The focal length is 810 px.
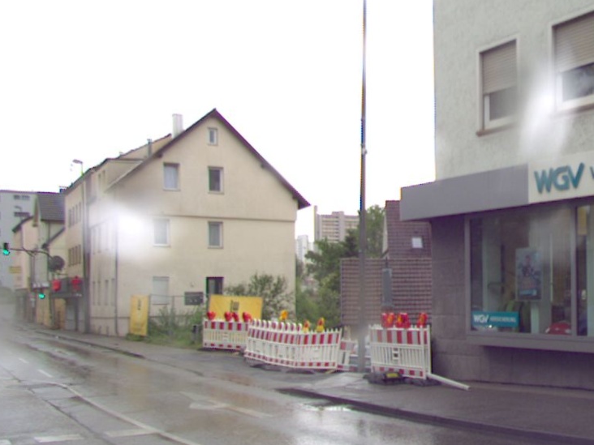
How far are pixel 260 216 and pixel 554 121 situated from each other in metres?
33.0

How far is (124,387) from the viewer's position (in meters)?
42.4

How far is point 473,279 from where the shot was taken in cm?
1438

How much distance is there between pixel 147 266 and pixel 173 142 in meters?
6.38

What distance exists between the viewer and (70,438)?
34.1ft

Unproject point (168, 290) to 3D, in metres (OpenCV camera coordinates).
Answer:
(-6.47, 3.47, 43.69)

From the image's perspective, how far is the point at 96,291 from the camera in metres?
48.7

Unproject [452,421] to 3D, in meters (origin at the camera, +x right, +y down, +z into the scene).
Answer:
(2.11, 2.64, 10.77)

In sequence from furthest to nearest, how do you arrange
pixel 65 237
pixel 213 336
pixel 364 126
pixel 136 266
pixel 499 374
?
1. pixel 65 237
2. pixel 136 266
3. pixel 213 336
4. pixel 364 126
5. pixel 499 374

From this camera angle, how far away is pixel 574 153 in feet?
42.2

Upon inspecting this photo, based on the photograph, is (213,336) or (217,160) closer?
(213,336)

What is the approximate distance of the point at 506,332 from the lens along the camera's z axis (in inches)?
534

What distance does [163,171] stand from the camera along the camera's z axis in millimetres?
44094

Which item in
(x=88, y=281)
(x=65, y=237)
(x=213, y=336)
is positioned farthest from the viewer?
(x=65, y=237)

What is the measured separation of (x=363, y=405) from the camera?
42.7 ft

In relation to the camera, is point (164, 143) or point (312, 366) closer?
point (312, 366)

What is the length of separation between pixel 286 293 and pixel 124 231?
29.6 ft

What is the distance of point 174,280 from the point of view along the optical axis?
1723 inches

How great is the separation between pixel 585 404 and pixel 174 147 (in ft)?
116

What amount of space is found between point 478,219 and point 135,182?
3105cm

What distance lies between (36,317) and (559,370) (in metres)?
70.0

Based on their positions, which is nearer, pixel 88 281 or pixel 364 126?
pixel 364 126

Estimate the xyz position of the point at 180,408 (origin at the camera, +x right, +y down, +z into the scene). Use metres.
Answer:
(-5.90, 9.39, 42.92)
